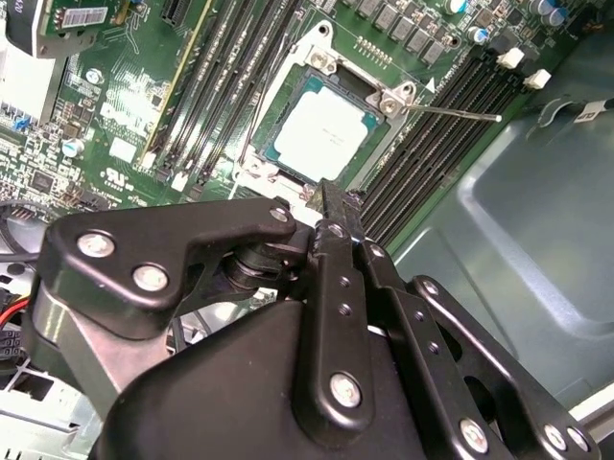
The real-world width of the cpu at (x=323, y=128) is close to 4.4 cm.
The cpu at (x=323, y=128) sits 21.1 cm from the camera.
